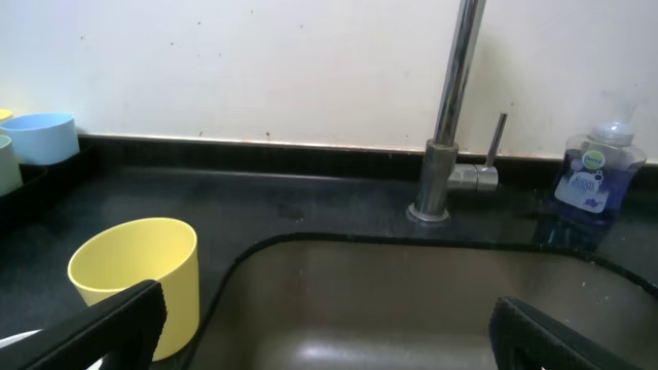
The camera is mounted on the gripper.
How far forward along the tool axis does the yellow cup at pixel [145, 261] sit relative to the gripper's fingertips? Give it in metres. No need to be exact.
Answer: 0.11 m
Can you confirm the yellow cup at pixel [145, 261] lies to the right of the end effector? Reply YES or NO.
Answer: NO
